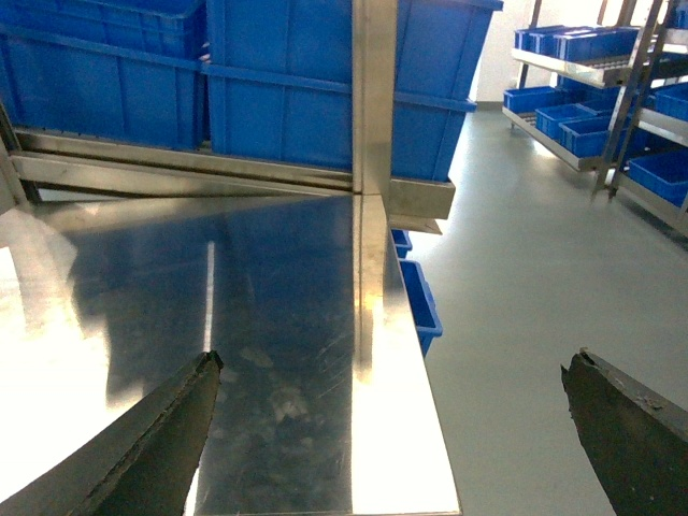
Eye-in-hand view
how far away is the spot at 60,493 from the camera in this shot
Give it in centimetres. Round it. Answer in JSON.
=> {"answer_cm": 6}
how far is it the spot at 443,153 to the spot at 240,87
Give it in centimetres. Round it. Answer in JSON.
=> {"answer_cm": 38}
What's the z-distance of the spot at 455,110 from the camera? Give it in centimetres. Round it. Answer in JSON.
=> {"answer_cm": 76}
